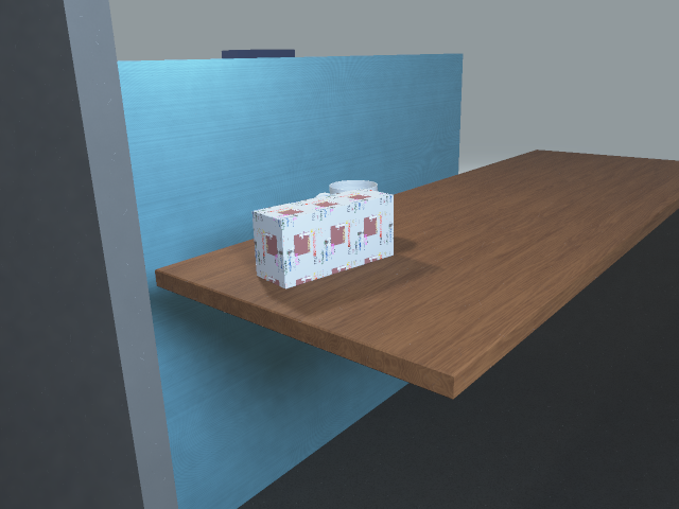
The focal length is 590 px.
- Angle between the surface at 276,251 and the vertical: 0°
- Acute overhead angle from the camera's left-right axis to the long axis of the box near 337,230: 40°
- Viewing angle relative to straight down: 72°
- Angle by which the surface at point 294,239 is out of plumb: 0°
